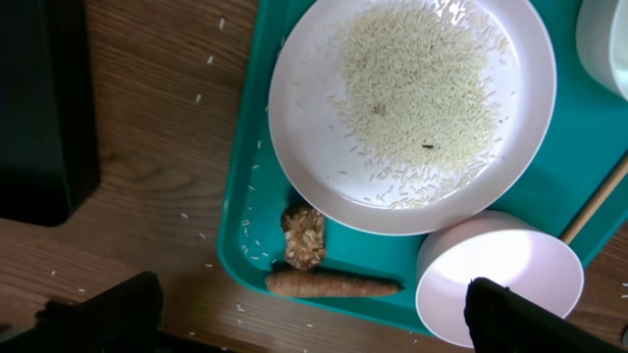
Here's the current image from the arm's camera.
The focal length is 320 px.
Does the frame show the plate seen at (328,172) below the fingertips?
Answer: no
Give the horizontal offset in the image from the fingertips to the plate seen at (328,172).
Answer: right by 1.1 cm
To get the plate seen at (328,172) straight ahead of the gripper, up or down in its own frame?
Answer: down
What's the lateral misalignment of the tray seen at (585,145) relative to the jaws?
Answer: right by 20.2 cm
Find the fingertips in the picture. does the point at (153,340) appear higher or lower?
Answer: lower
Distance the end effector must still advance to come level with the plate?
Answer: around 15.5 cm
